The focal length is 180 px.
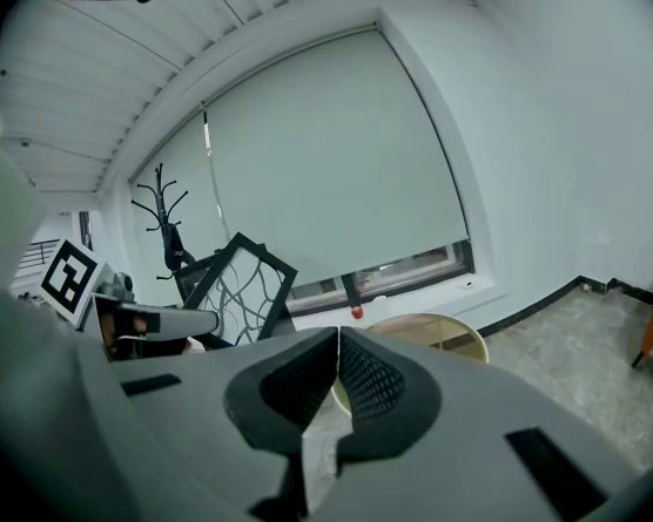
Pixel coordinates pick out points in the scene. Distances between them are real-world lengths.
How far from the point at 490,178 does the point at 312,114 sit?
47.29 inches

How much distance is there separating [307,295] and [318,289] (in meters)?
0.123

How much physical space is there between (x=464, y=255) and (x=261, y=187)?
1.577m

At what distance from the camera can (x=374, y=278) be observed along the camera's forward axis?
4.563 ft

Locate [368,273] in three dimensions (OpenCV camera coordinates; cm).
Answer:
(33.0, 10.6, 139.2)

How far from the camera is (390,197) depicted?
101.8 cm

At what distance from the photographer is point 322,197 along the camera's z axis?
3.656 ft

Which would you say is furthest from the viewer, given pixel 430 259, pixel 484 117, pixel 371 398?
pixel 430 259

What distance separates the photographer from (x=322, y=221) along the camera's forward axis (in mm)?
1149

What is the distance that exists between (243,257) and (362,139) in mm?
1115

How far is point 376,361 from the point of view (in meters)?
0.070

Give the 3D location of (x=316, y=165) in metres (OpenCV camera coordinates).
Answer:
(-0.074, -0.624, 1.076)

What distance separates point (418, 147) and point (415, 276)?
933 mm

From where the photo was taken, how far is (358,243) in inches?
44.33

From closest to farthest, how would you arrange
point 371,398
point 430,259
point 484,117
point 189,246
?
point 371,398 → point 484,117 → point 430,259 → point 189,246

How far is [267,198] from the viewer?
1203mm

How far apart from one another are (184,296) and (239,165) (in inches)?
39.04

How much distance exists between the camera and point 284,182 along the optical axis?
114.8 centimetres

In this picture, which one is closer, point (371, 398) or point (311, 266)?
point (371, 398)

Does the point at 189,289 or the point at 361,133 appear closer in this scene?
the point at 189,289

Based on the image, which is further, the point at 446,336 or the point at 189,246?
the point at 189,246

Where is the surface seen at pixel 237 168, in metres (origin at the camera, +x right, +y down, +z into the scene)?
(-0.700, -0.700, 1.208)

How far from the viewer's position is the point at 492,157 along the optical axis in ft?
2.117
